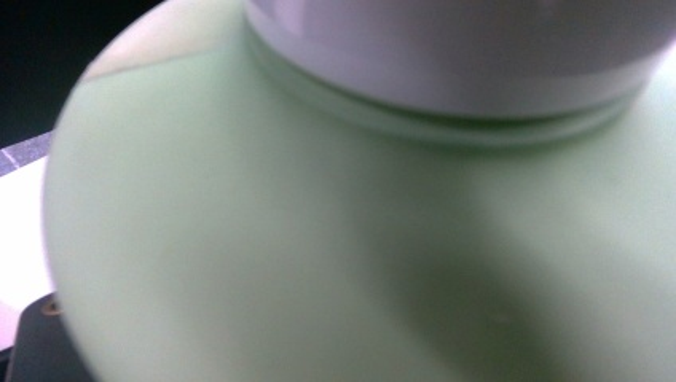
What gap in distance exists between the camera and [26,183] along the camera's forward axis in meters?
0.341

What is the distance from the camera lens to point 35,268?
11.35 inches

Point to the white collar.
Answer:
(479, 54)

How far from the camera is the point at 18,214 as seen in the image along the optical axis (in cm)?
31.9

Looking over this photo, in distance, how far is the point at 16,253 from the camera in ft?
0.966
